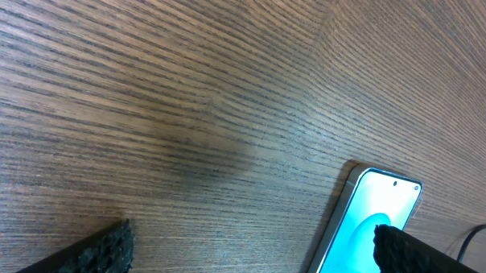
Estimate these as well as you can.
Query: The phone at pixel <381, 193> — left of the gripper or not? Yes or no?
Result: no
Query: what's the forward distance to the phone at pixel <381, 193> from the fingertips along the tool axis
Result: 5.7 centimetres
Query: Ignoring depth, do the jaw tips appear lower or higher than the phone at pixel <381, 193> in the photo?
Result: lower
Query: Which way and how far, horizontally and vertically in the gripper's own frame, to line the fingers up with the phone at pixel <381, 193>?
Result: right by 7.5 centimetres / down by 2.2 centimetres
